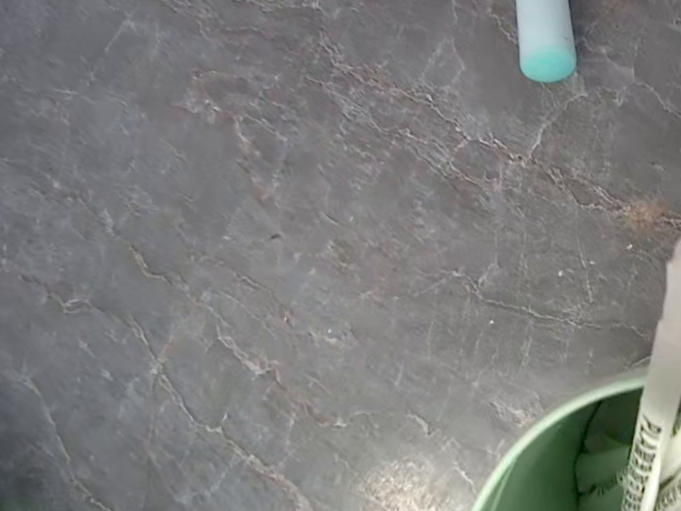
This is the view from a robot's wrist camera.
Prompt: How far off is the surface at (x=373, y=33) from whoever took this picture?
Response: 359 millimetres

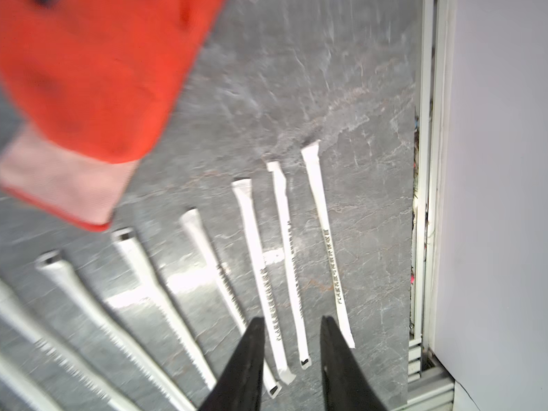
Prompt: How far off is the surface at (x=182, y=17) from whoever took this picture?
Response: 141 millimetres

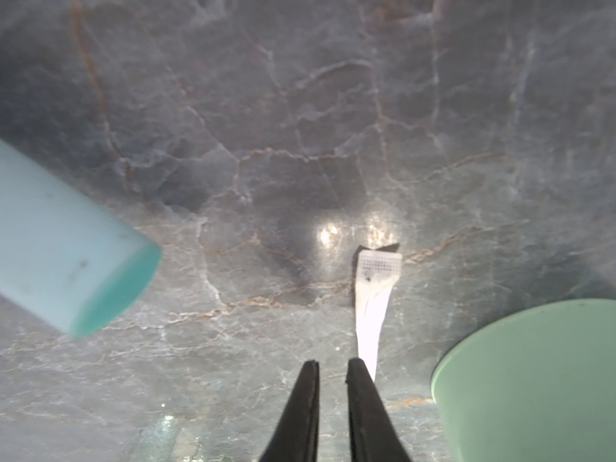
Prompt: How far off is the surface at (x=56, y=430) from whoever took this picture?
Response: 188 millimetres

